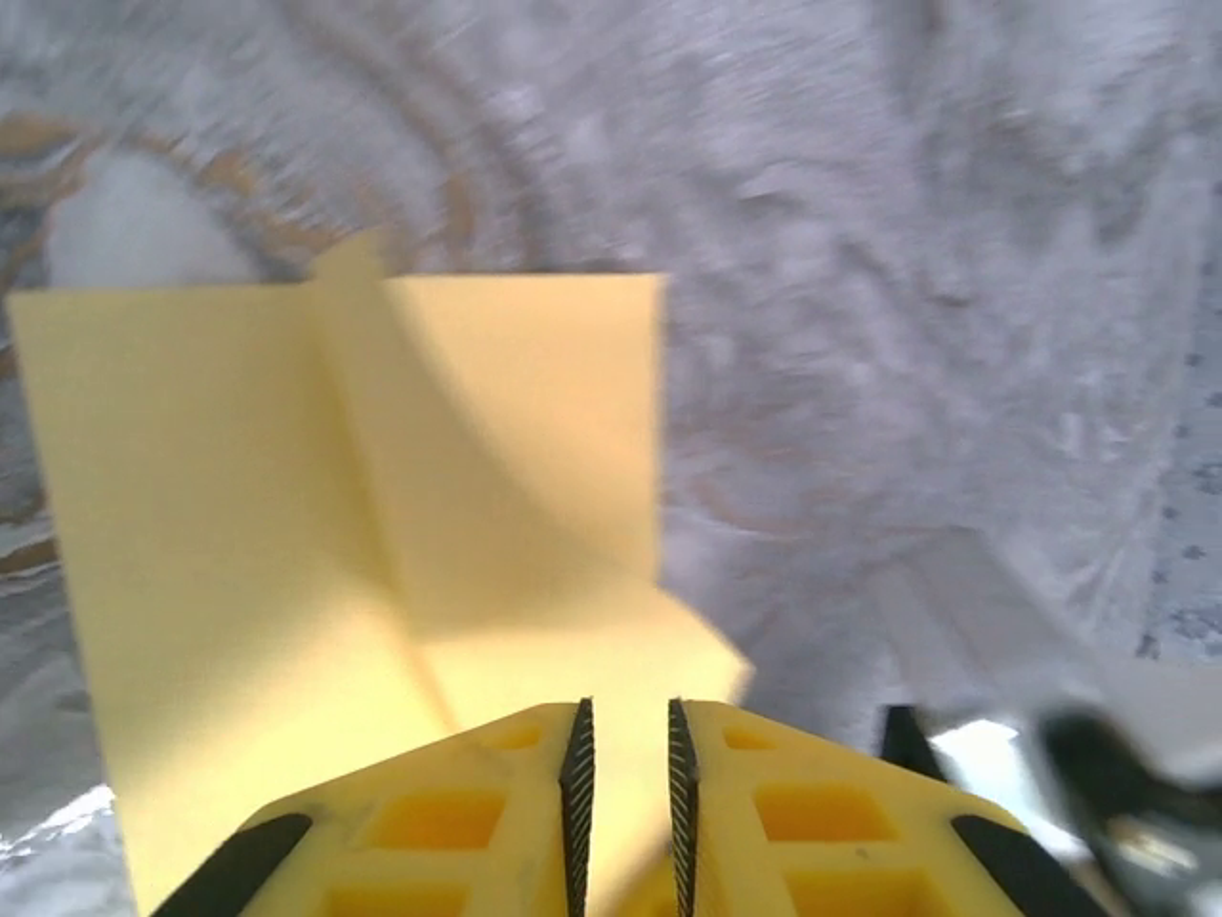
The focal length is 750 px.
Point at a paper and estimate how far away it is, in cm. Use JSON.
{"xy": [260, 654], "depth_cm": 10.1}
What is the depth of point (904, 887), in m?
0.056
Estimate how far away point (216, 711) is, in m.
0.098
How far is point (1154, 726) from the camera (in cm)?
9.4
